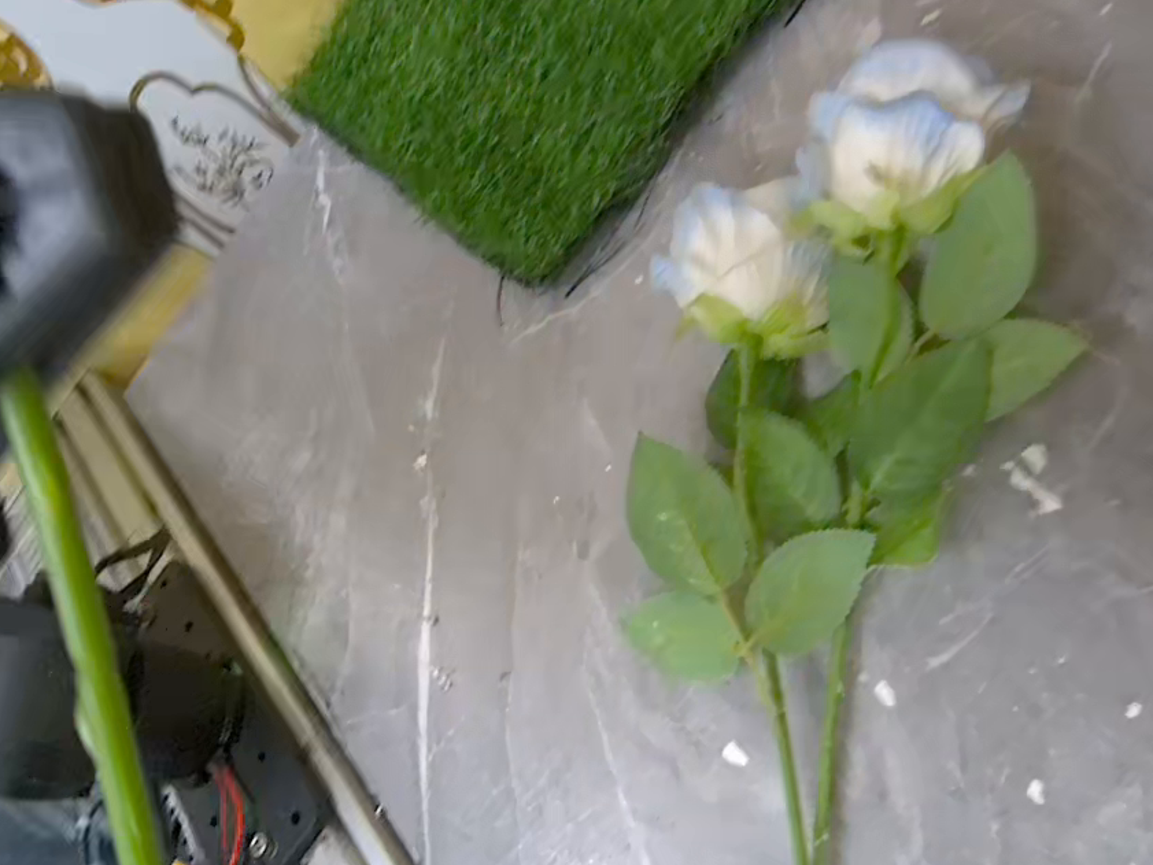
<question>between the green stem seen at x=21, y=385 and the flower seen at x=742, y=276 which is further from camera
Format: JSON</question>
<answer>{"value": "flower"}</answer>
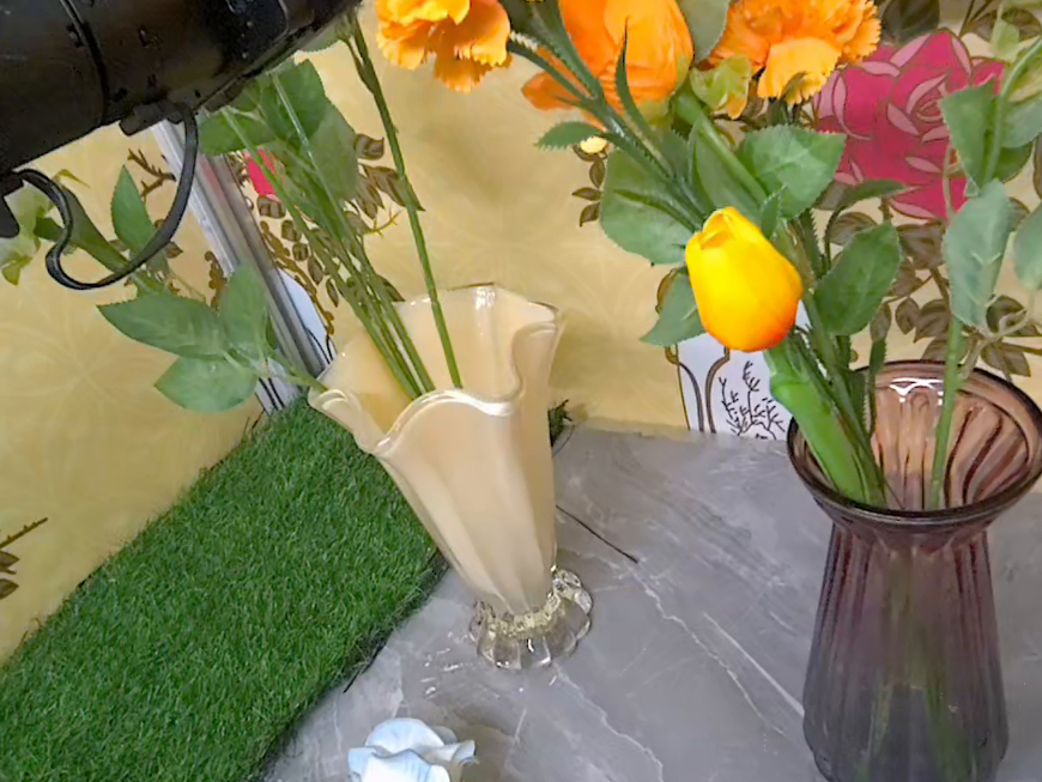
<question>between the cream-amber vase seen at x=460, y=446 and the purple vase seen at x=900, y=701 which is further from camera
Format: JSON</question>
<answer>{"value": "cream-amber vase"}</answer>
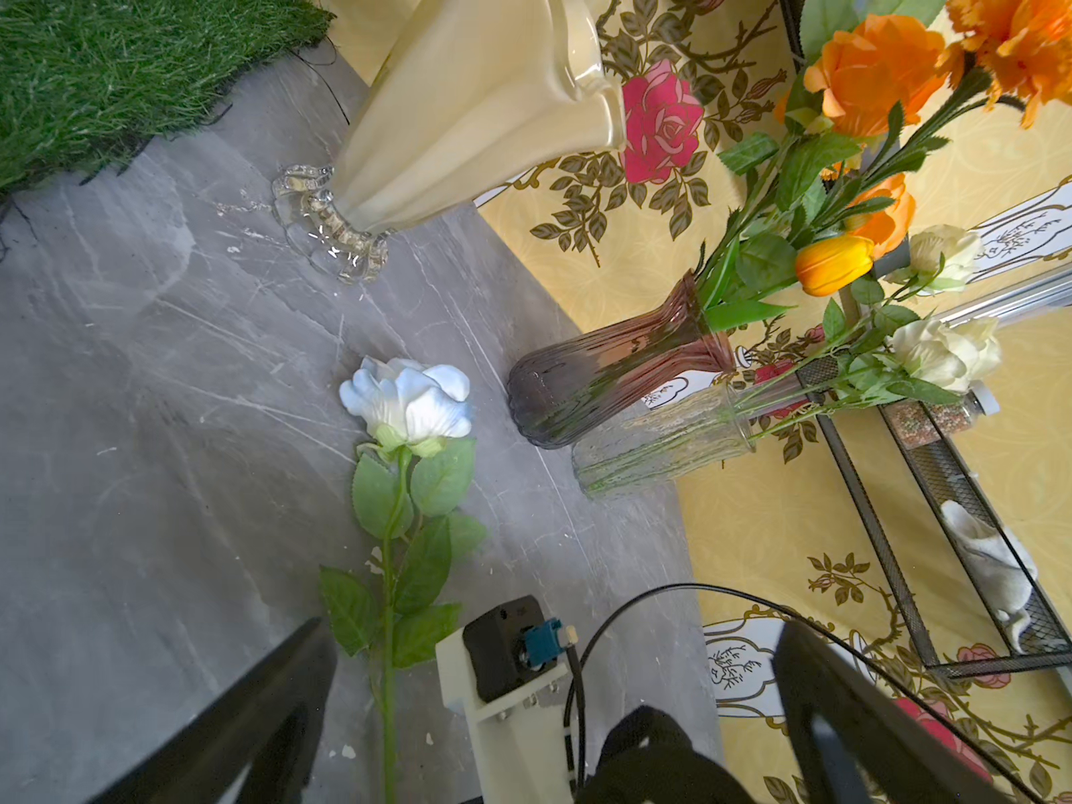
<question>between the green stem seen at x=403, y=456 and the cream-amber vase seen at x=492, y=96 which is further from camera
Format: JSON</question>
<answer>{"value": "green stem"}</answer>
